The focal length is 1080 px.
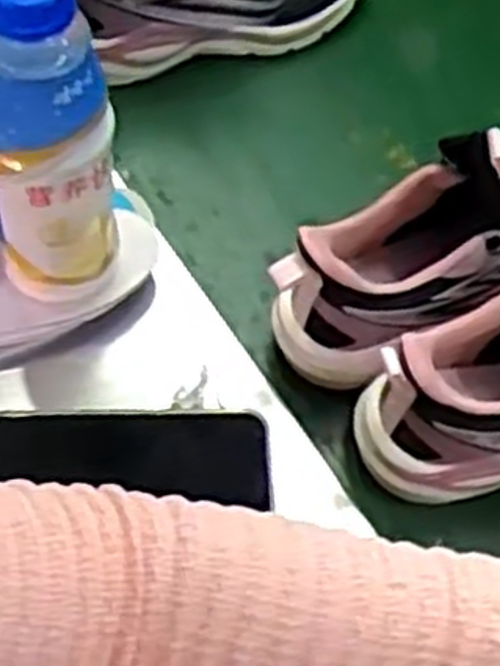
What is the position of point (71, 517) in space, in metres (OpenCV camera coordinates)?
(-0.063, 0.065, 0.379)

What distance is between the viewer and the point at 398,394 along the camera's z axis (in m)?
0.554

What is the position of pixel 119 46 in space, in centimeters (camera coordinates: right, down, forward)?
(-8.9, -19.6, 73.4)

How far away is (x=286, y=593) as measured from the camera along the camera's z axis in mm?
394

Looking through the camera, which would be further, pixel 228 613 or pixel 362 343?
pixel 362 343

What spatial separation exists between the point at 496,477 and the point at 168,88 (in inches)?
13.84

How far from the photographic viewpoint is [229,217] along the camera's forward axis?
27.63 inches

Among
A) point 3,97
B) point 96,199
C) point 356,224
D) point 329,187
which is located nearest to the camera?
point 3,97

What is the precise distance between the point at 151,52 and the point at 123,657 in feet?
1.584

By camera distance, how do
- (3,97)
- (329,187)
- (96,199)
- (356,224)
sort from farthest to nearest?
(329,187) → (356,224) → (96,199) → (3,97)

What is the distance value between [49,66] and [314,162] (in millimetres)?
300

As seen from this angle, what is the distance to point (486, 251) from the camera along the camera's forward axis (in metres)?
0.589

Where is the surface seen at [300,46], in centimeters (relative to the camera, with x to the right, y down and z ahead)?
(3.5, -20.5, 78.2)

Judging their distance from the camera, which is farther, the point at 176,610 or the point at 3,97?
the point at 3,97

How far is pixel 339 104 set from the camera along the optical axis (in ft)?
2.510

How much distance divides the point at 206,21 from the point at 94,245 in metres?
0.242

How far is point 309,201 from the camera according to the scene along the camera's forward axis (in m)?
0.707

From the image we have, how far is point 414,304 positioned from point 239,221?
0.500ft

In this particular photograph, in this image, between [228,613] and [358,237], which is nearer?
[228,613]

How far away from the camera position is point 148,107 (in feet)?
2.455

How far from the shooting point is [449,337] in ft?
1.898

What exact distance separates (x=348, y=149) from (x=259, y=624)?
0.423 meters

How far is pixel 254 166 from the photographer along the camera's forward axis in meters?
0.729
